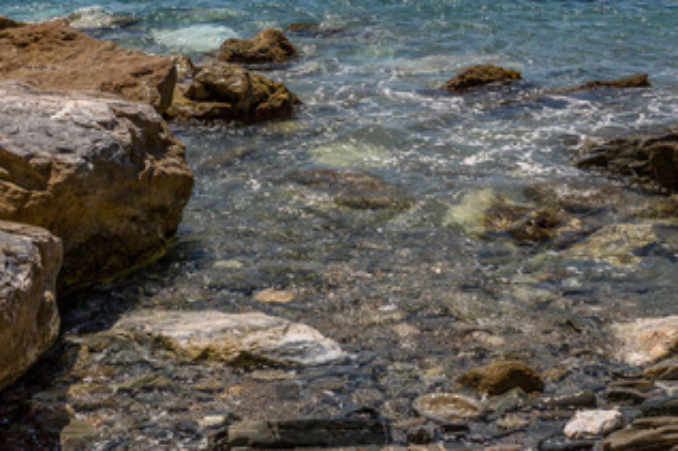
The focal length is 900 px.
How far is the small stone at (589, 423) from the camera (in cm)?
578.9
